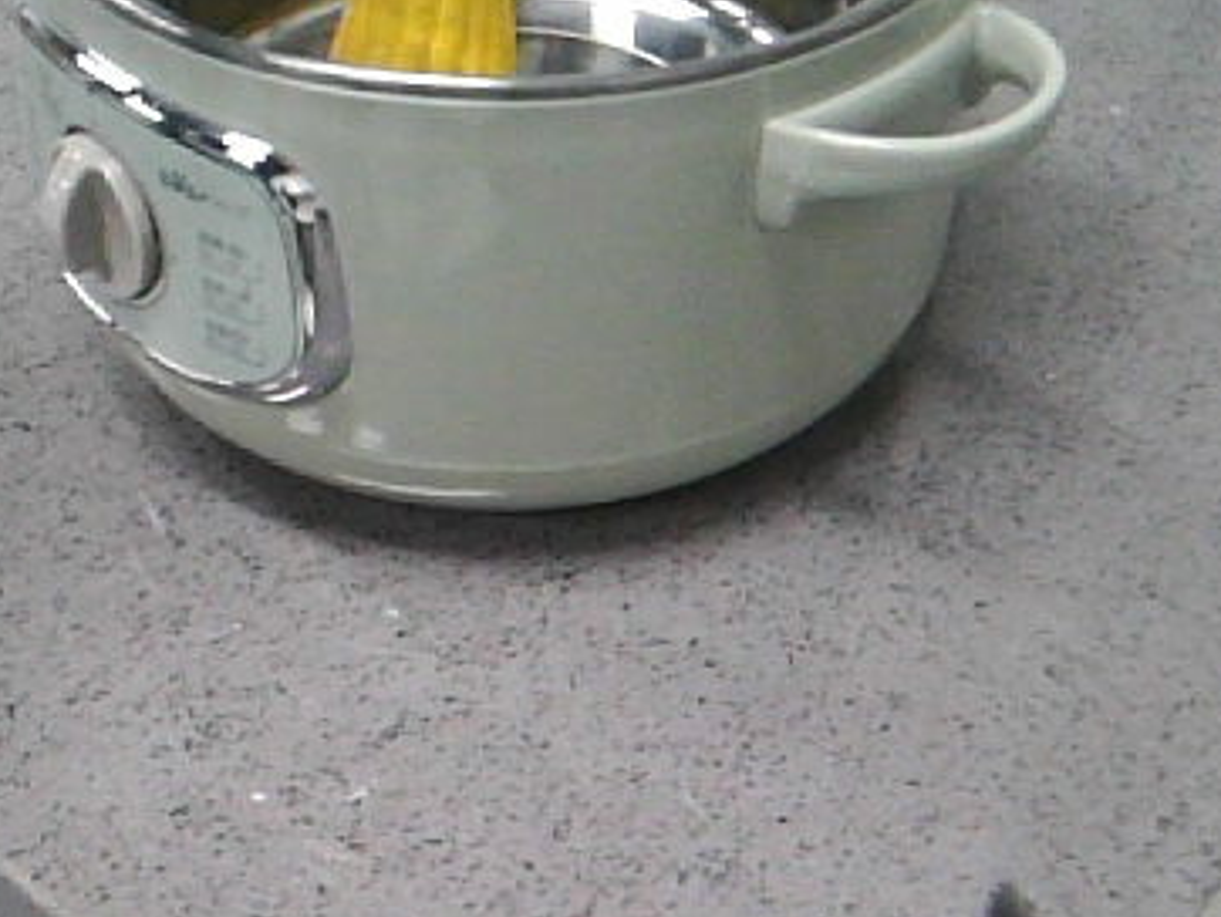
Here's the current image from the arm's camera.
Suppose the image were accidentally flipped horizontally. Would the round knob then show up to the left or right of the corn?
=> Right.
If the image is covered over from the bottom upward, is the round knob hidden before the corn?
=> Yes.
Trimming a strip off just one side edge, which side, right or left, would you crop to cut out the corn but keep the round knob?
=> Right.
